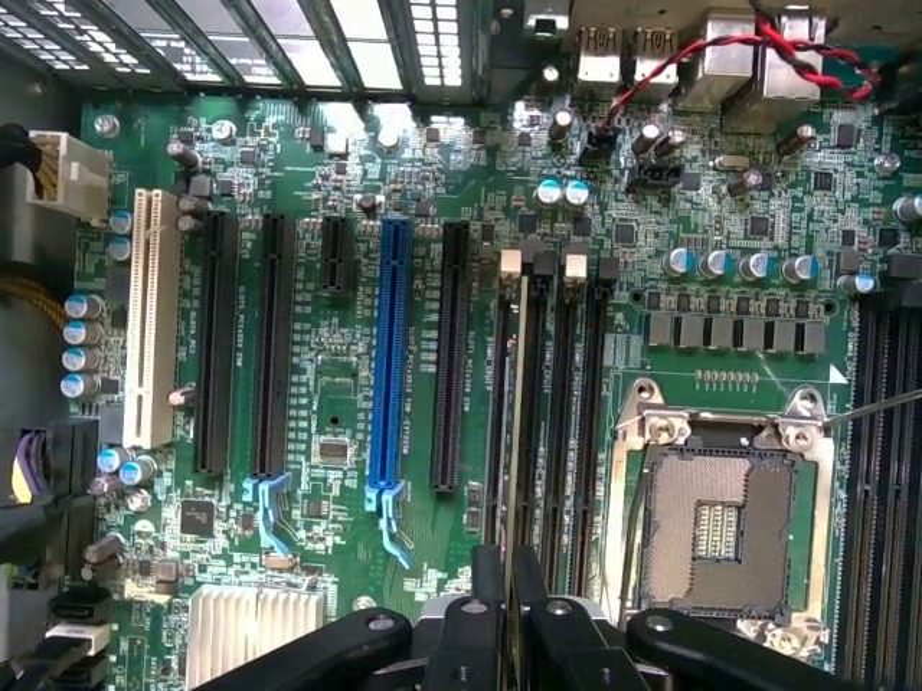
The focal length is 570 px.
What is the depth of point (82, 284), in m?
0.199
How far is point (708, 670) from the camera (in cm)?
9.0
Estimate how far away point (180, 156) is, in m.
0.190
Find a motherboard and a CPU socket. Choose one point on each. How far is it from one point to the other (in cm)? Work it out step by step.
Motherboard: pixel (333, 418), depth ≈ 19.9 cm
CPU socket: pixel (716, 520), depth ≈ 19.5 cm
Difference in the image plane ≈ 13.8 cm
Depth difference = 19.9 - 19.5 = 0.4 cm
Total distance = sqrt(difference in the image plane^2 + depth difference^2) = sqrt(13.8^2 + 0.4^2) = 13.8 cm
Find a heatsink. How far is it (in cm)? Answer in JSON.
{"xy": [252, 626], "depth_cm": 19.5}
